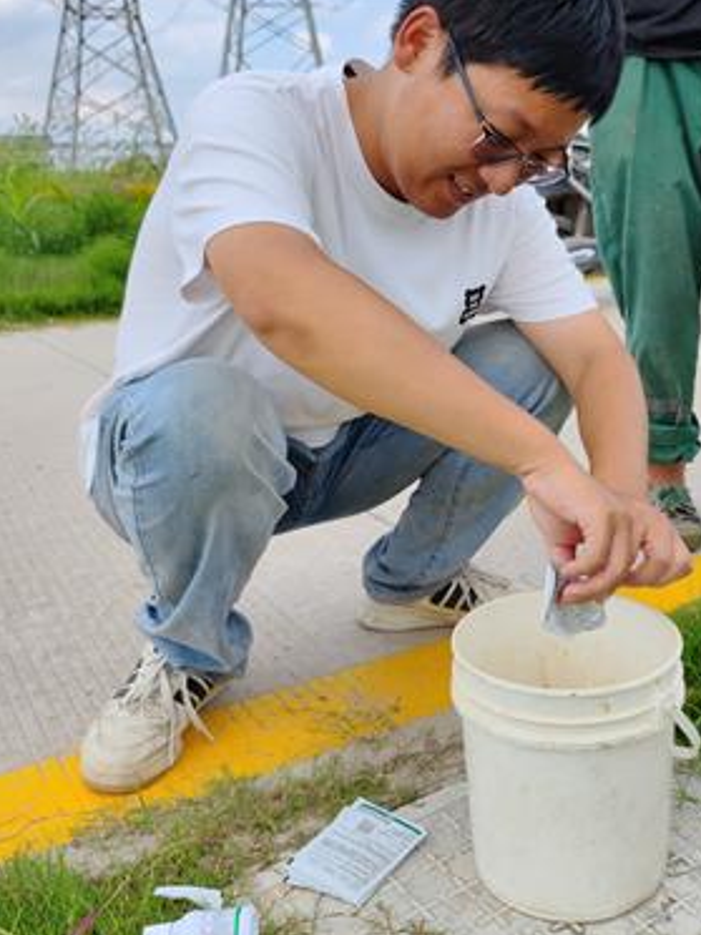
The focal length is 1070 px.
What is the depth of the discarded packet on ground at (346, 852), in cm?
128.9
